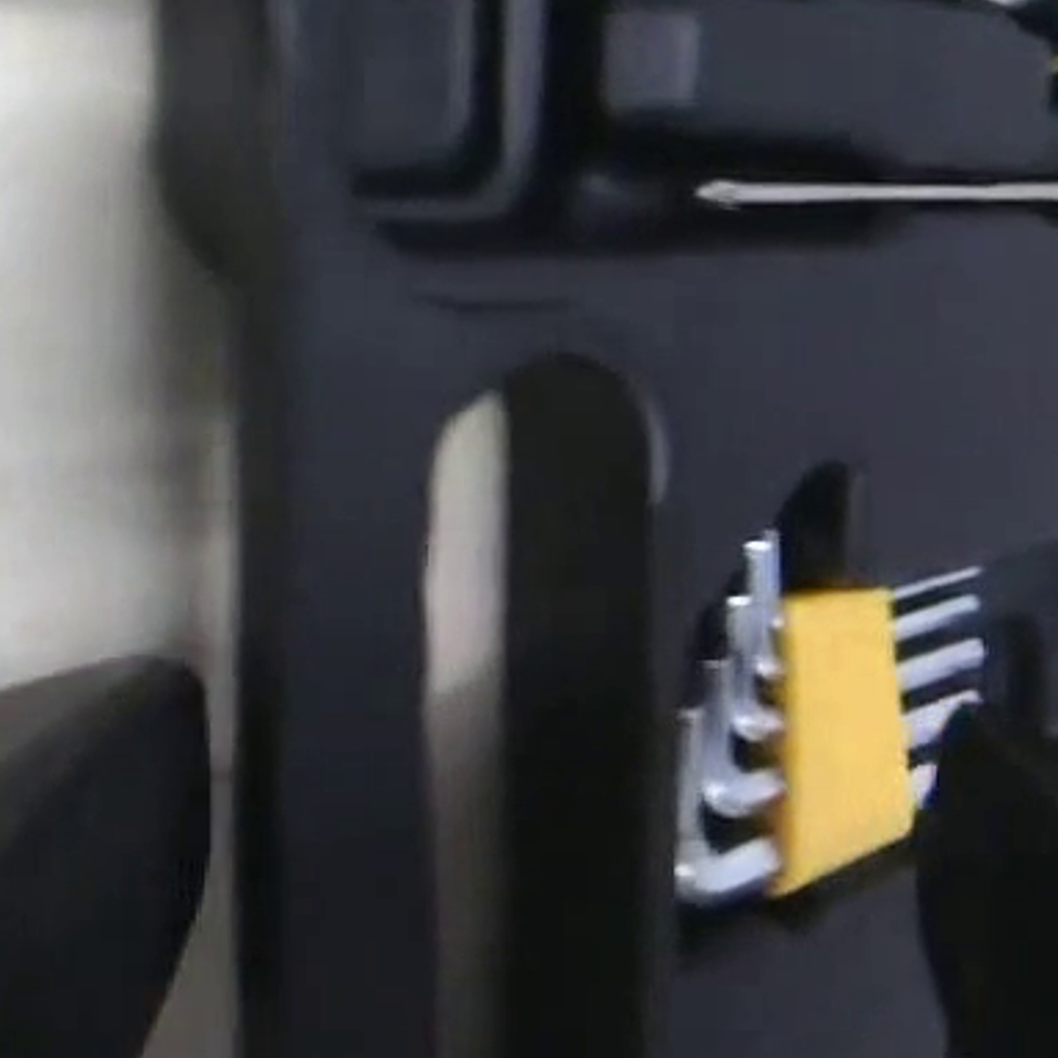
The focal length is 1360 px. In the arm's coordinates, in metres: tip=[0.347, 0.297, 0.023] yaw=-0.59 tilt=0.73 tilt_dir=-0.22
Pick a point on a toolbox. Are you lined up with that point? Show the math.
Toolbox: pixel (321, 667)
Where the gripper would land if it went straight down: (409, 759)
Gap right in the image ~ -0.022 m
Gap up in the image ~ 0.017 m
Image right, in the arm's axes = (cos(yaw), sin(yaw)) = (cos(-0.59), sin(-0.59)) = (0.831, -0.556)
Image up, in the arm's axes = (-sin(yaw), cos(yaw)) = (0.556, 0.831)
Move = gap right * image right + gap up * image up = -0.022 * (0.831, -0.556) + 0.017 * (0.556, 0.831) = (-0.009, 0.026) m
Target = tip + move = (0.347, 0.297) + (-0.009, 0.026) = (0.338, 0.323) m
Length of the move = sqrt((-0.009)**2 + 0.026**2) = 0.028 m
Lined up (within 0.02 m)? 0.028 >= 0.02, so no
